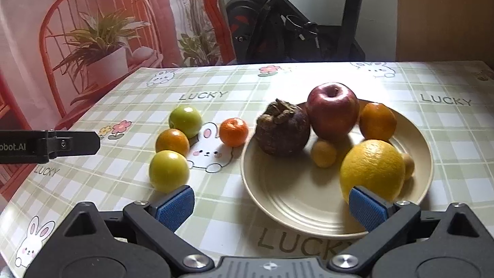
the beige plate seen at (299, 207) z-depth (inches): 8.8
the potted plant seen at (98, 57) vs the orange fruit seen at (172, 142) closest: orange fruit
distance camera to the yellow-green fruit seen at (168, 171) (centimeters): 24.6
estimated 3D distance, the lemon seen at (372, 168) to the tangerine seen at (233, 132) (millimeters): 169
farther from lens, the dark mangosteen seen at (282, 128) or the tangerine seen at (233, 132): tangerine
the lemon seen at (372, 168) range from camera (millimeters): 186
